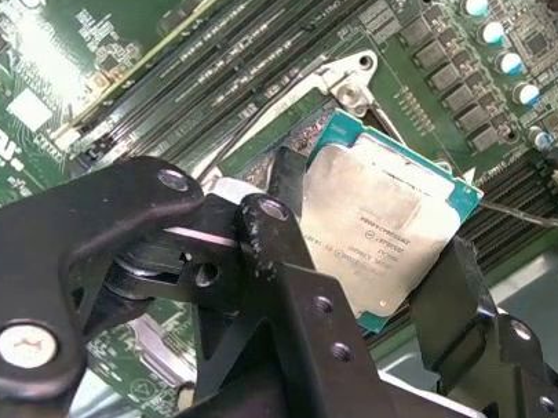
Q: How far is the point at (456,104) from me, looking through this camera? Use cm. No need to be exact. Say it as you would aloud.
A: Twenty-two centimetres.
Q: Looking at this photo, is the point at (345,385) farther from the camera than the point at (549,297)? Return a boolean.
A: False
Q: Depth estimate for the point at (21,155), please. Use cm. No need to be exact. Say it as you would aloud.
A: Twenty-four centimetres.
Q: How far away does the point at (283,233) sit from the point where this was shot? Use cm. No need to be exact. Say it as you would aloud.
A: Eleven centimetres.
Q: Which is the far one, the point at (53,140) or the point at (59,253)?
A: The point at (53,140).
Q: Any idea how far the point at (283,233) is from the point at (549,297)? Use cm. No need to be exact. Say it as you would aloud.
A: Seventeen centimetres.
